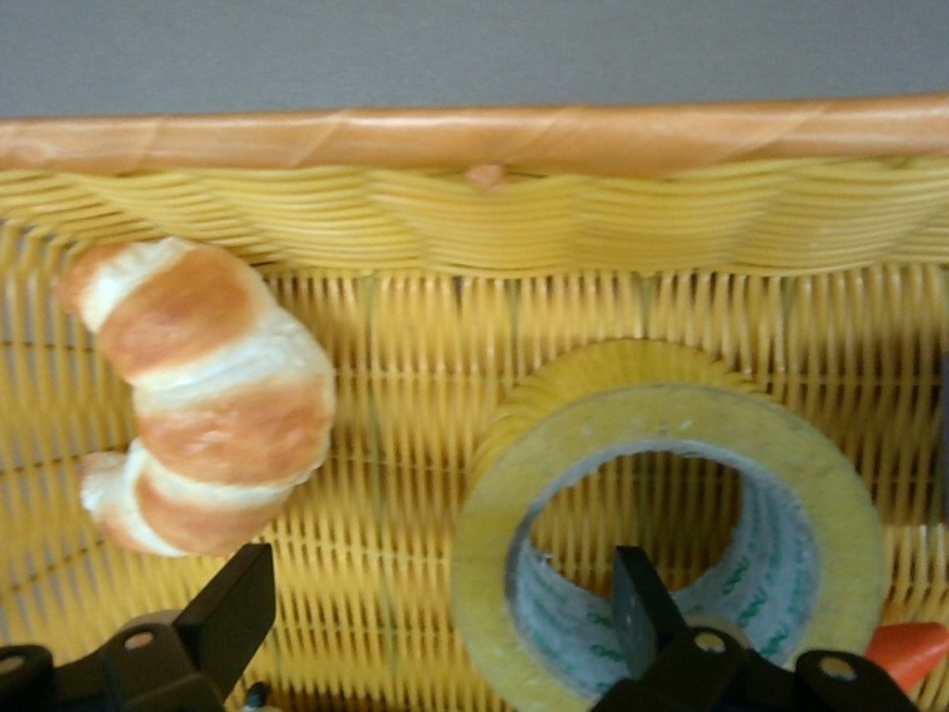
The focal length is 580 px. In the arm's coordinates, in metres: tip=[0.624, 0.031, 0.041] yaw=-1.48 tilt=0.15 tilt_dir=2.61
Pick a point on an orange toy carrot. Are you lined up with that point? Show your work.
Orange toy carrot: at (908, 651)
Going straight down, the gripper lands at: (459, 515)
Error right in the image ≈ 0.143 m
Error up in the image ≈ -0.034 m
Image right, in the arm's axes = (cos(yaw), sin(yaw)) = (cos(-1.48), sin(-1.48)) = (0.091, -0.996)
Image up, in the arm's axes = (-sin(yaw), cos(yaw)) = (0.996, 0.091)
Move = error right × image right + error up × image up = 0.143 × (0.091, -0.996) + (-0.034) × (0.996, 0.091) = (-0.021, -0.146) m
Target = tip + move = (0.624, 0.031) + (-0.021, -0.146) = (0.603, -0.115) m
Length of the move = √((-0.021)² + (-0.146)²) = 0.148 m
Lined up (within 0.02 m)? 0.148 ≥ 0.02, so no
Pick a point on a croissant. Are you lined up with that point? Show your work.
Croissant: at (229, 377)
Going straight down, the gripper lands at: (459, 515)
Error right in the image ≈ -0.054 m
Error up in the image ≈ 0.061 m
Image right, in the arm's axes = (cos(yaw), sin(yaw)) = (cos(-1.48), sin(-1.48)) = (0.091, -0.996)
Image up, in the arm's axes = (-sin(yaw), cos(yaw)) = (0.996, 0.091)
Move = error right × image right + error up × image up = -0.054 × (0.091, -0.996) + 0.061 × (0.996, 0.091) = (0.056, 0.059) m
Target = tip + move = (0.624, 0.031) + (0.056, 0.059) = (0.680, 0.090) m
Length of the move = √(0.056² + 0.059²) = 0.081 m
Lined up (within 0.02 m)? 0.081 ≥ 0.02, so no
